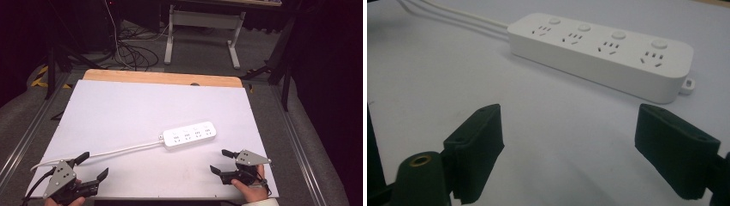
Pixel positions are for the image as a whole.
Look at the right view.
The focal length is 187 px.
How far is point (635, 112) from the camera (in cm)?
16.8
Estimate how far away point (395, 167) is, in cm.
14.1
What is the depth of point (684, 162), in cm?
6.9
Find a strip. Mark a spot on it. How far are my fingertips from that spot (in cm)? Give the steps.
Where the fingertips would meet: at (562, 113), depth ≈ 11.2 cm
Strip: at (600, 53), depth ≈ 18.0 cm
Forward = object depth − fingertip depth = 18.0 − 11.2 = 6.8 cm
Right of the fingertips ≈ 4.2 cm
Down from the fingertips ≈ -5.4 cm
Distance = √(forward² + right² + down²) = √(6.8² + 4.2² + (-5.4)²) = 9.6 cm
